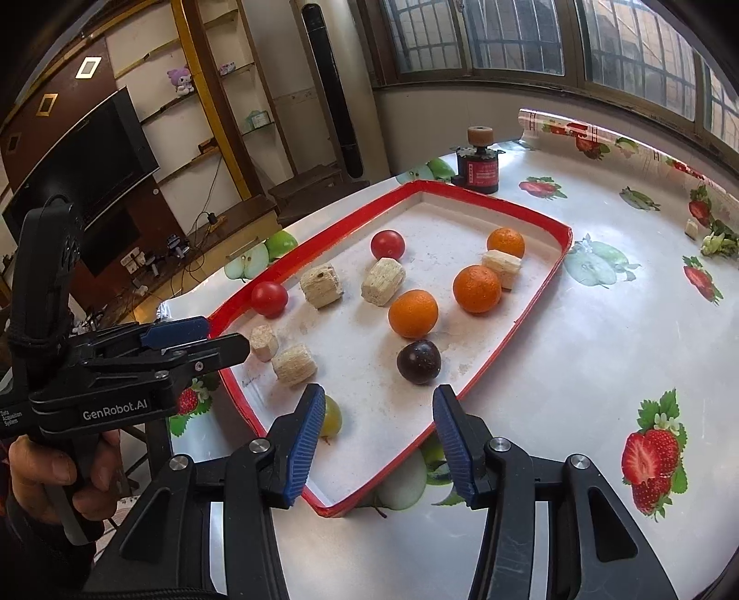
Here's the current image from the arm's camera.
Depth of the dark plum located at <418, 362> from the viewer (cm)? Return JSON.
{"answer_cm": 16.8}
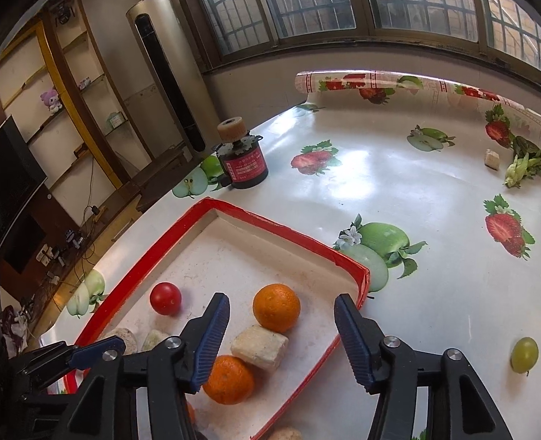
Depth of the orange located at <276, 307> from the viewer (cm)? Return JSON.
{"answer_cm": 14.5}
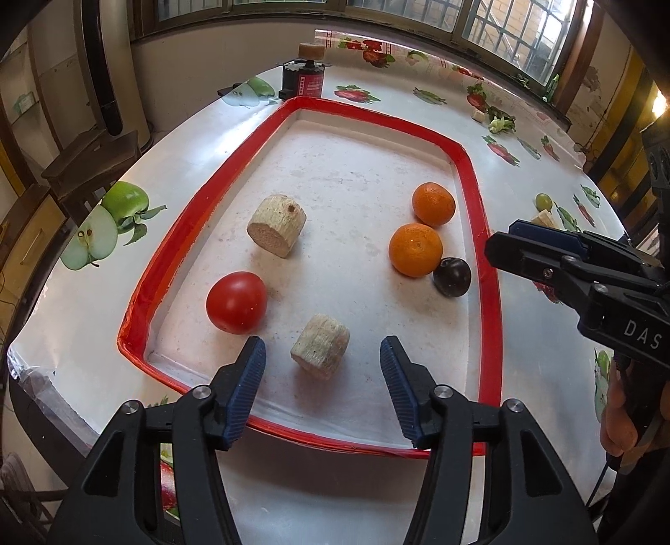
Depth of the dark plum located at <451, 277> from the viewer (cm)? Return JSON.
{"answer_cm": 14.9}
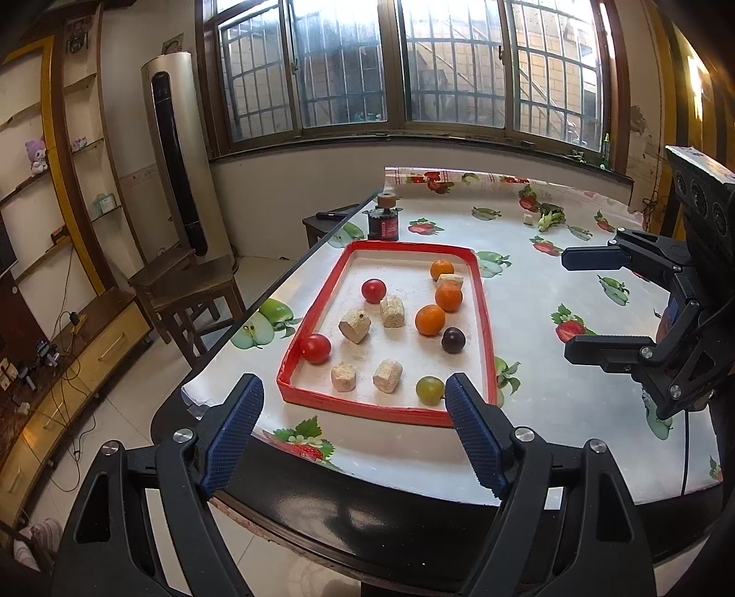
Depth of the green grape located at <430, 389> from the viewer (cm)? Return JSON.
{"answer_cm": 24.0}
